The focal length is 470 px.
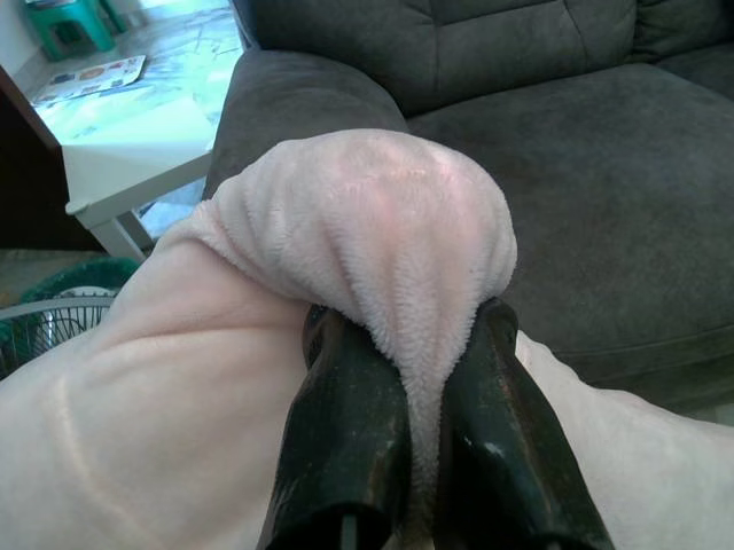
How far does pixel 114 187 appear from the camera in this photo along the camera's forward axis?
946 mm

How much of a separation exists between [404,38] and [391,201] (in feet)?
2.544

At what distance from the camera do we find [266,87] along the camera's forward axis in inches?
26.13

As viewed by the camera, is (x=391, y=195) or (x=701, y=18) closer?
(x=391, y=195)

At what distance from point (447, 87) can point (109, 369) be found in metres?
0.798

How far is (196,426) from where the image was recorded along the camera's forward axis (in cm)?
10.6

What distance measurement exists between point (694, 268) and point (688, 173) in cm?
14.0

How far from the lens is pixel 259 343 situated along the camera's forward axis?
0.110 meters

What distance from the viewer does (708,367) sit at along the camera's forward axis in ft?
1.767

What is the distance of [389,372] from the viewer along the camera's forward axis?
62 millimetres

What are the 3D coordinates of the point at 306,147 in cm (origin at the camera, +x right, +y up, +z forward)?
(-1.2, 2.5, 9.2)

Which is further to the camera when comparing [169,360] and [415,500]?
[169,360]

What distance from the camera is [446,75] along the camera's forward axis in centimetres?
79.1

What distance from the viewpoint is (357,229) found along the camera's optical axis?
0.220ft

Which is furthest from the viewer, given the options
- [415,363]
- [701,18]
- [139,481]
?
[701,18]

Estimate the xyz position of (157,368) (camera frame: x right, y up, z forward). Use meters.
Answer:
(-0.050, -0.023, 0.110)

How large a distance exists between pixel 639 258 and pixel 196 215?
0.527 metres

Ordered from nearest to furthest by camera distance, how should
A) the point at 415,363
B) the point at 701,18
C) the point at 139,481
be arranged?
the point at 415,363, the point at 139,481, the point at 701,18

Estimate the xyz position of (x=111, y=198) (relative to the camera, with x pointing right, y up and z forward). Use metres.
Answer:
(-0.516, 0.147, 0.938)

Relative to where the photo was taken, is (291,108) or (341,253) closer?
(341,253)

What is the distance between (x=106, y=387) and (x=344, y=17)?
29.17 inches

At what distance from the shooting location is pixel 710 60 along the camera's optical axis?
82.3 centimetres

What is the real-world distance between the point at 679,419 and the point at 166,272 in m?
0.171
